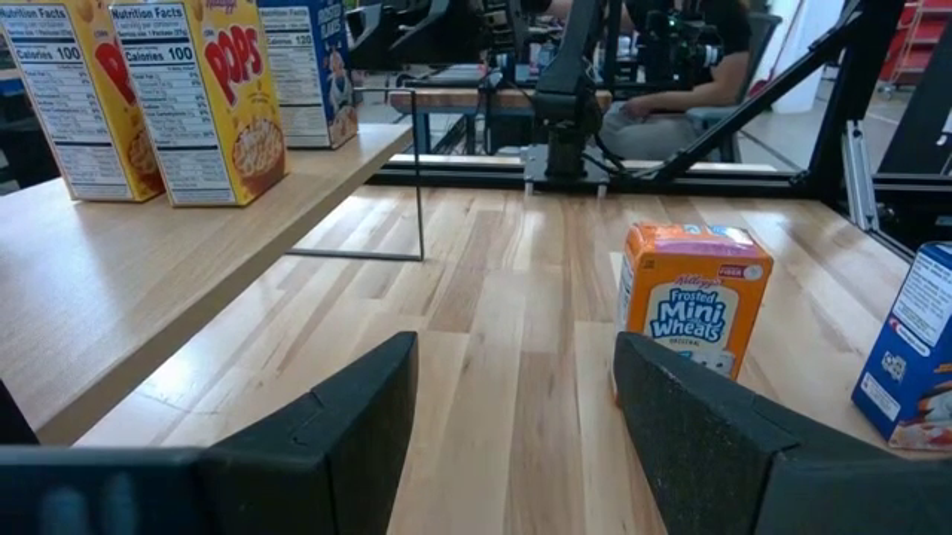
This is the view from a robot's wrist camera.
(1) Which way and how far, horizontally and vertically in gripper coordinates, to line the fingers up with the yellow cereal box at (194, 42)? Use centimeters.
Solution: left by 14.6, up by 8.1
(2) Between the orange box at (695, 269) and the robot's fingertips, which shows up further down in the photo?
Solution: the robot's fingertips
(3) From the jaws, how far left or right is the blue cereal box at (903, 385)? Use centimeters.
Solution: right by 24.4
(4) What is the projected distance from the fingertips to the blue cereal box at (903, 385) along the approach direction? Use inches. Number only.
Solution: 5.9
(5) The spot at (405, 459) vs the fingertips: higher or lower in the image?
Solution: lower
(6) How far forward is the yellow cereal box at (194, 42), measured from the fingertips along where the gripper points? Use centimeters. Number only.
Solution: 15.3
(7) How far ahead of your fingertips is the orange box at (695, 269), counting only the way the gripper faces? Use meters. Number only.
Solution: 0.164
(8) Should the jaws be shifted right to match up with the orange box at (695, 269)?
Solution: yes
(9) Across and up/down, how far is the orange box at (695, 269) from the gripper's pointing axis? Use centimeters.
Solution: right by 11.4, down by 3.8
